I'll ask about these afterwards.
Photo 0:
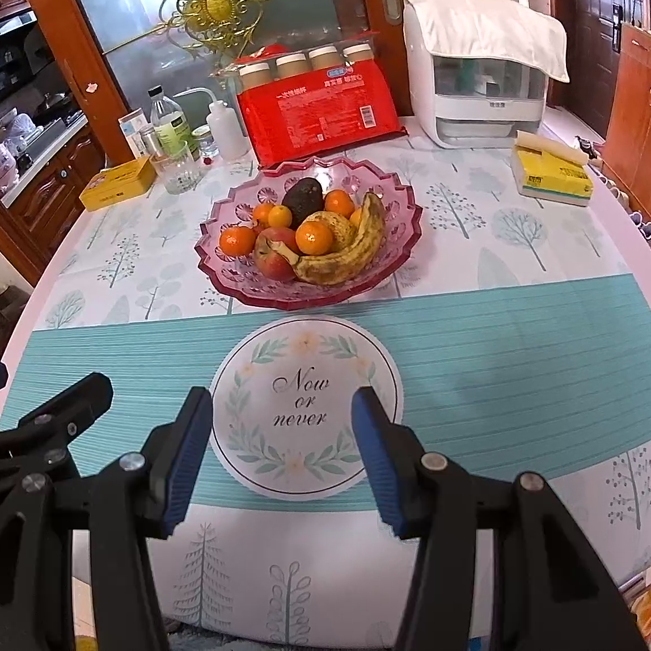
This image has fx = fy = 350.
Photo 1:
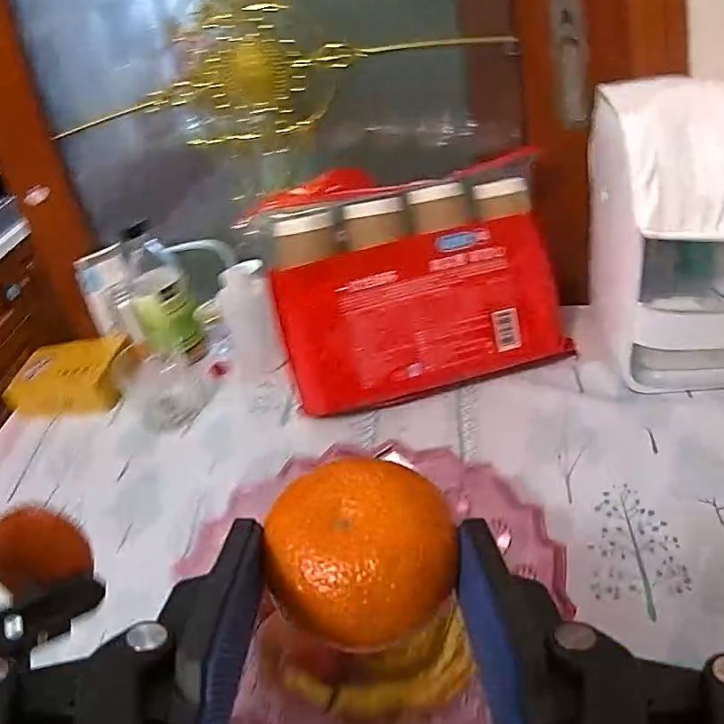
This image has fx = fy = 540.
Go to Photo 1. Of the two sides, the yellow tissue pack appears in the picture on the left.
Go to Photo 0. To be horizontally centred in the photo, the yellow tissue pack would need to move left.
